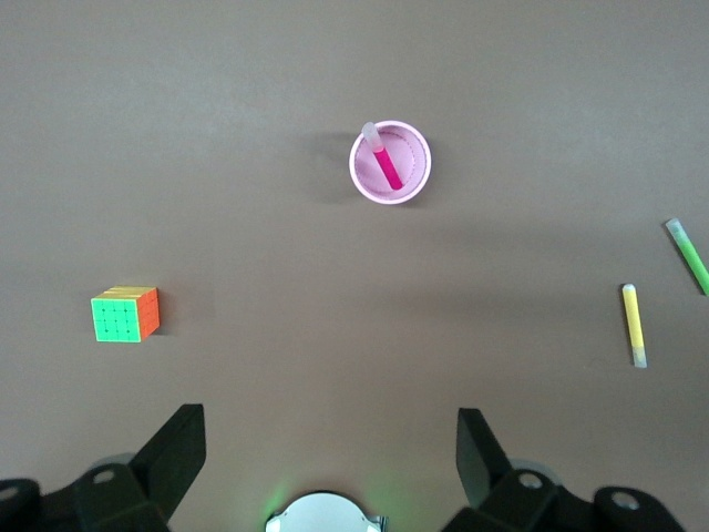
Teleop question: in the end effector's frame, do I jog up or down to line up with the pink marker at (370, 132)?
Up

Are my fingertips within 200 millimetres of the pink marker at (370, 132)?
No

